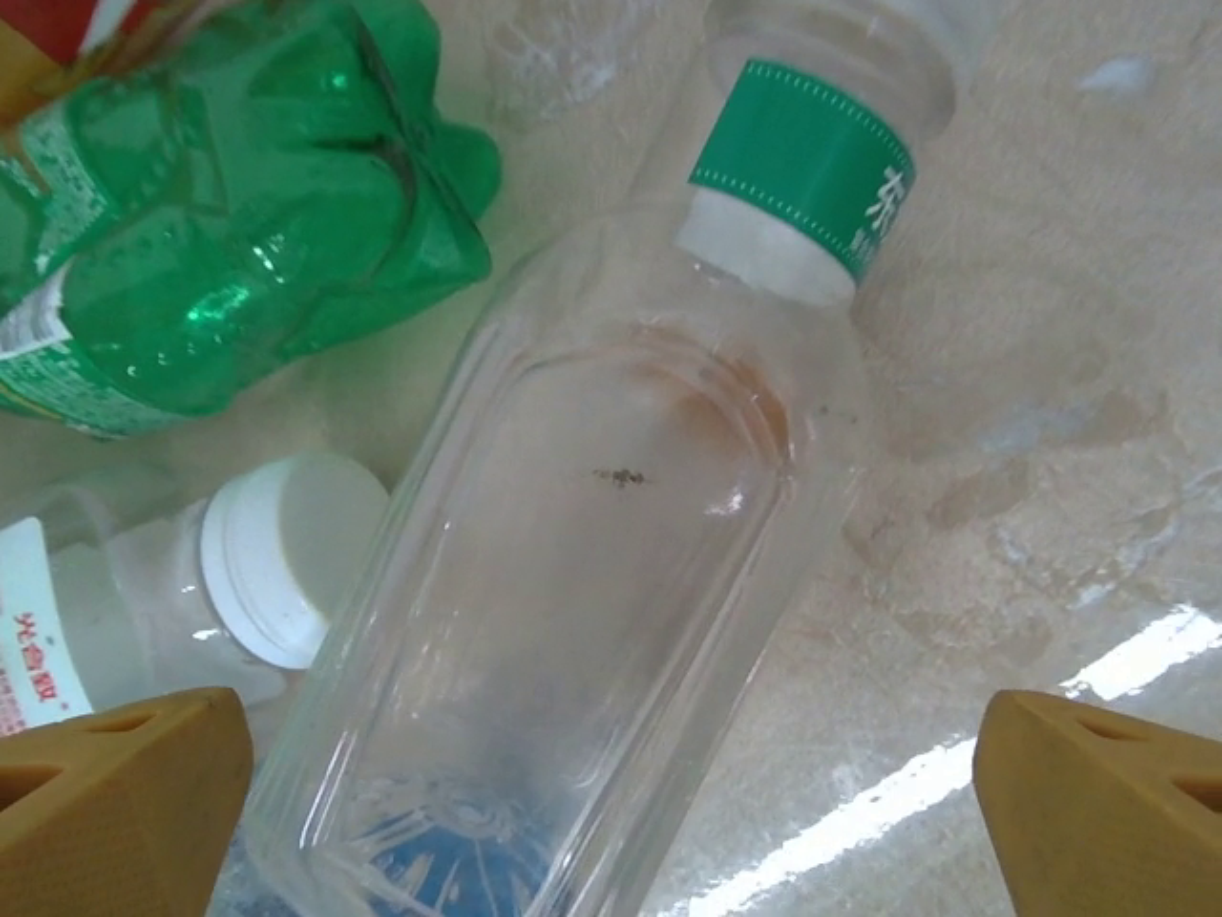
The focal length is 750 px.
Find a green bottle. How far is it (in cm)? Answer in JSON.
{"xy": [210, 211], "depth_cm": 11.8}
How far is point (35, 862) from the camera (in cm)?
6.2
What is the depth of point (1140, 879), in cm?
6.6
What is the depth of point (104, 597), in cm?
14.1
